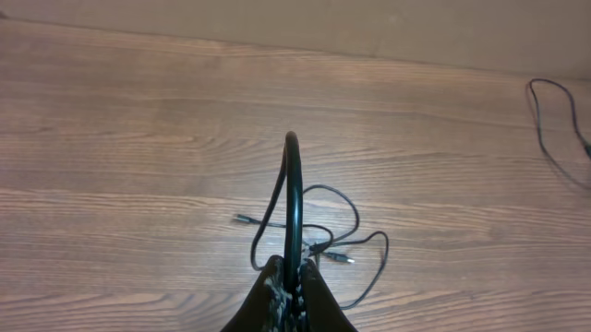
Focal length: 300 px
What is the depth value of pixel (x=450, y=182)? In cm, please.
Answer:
That's 63.6cm.
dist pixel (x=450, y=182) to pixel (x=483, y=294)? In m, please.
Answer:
It's about 0.222m.
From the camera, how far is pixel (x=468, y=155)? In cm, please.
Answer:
Looks like 67.1cm.
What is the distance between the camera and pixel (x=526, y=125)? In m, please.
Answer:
Its depth is about 0.734m.
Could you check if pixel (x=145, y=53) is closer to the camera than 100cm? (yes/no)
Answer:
Yes
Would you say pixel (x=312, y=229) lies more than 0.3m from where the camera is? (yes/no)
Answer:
Yes
